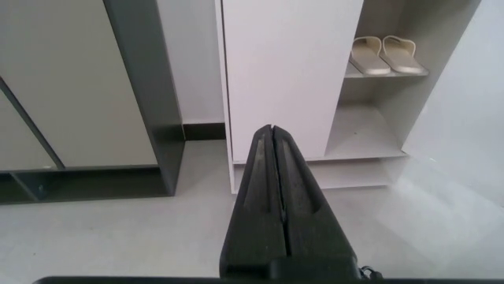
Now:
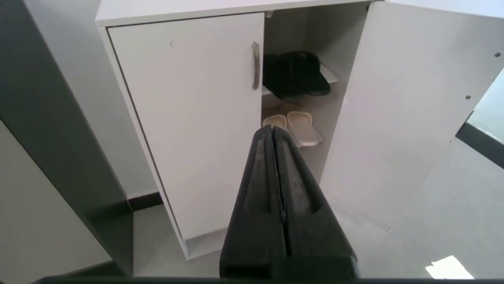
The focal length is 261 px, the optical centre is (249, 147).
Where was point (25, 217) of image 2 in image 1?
[84, 69]
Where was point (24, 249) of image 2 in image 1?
[78, 117]
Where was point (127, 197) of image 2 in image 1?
[183, 122]
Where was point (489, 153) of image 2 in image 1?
out of view
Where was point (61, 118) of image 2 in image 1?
out of view
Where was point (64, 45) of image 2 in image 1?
out of view
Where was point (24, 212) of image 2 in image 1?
[84, 62]
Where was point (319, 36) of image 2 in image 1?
out of view
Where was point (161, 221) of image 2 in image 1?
[211, 154]
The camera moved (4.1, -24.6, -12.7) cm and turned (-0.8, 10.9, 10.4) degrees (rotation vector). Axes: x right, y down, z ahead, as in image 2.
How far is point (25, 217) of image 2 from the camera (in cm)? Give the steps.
Match in image 1: (84, 69)
Lens distortion: small
Corrected for the turn = (84, 69) rotated by (0.8, -10.9, -10.4) degrees = (-12, 93)
Shift in y = 93 - 217 = -124 px
Pixels from centre = 93 - 147 = -54 px
Depth = (focal length * move down - pixels from centre * move ahead) / shift = (261 * (-24.6) - (-54) * (-12.7)) / (-124) = (-6420.6 - 685.8) / (-124) = -7106.4 / (-124) = 57.3 cm
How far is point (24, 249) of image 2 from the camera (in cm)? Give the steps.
Match in image 1: (78, 117)
Lens distortion: small
Corrected for the turn = (78, 117) rotated by (0.8, -10.9, -10.4) degrees = (-8, 150)
Shift in y = 150 - 249 = -99 px
Pixels from centre = 150 - 147 = 3 px
Depth = (focal length * move down - pixels from centre * move ahead) / shift = (261 * (-24.6) - 3 * (-12.7)) / (-99) = (-6420.6 - (-38.1)) / (-99) = -6382.5 / (-99) = 64.5 cm
